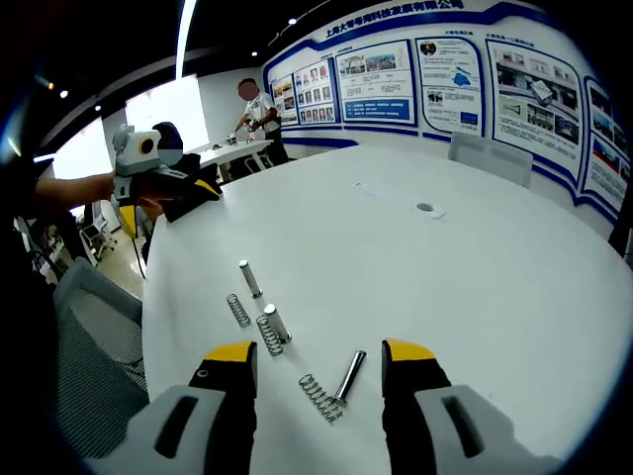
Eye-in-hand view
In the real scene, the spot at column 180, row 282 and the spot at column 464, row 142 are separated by 1145 millimeters, point to point.
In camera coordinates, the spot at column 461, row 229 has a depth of 345 millimeters.
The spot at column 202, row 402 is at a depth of 48 millimeters.
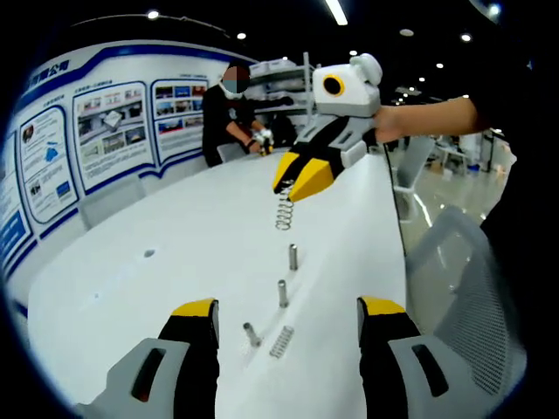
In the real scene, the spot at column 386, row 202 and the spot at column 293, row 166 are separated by 558 millimeters, point to point.
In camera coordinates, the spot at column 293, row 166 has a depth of 190 millimeters.
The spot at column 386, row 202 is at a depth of 611 millimeters.
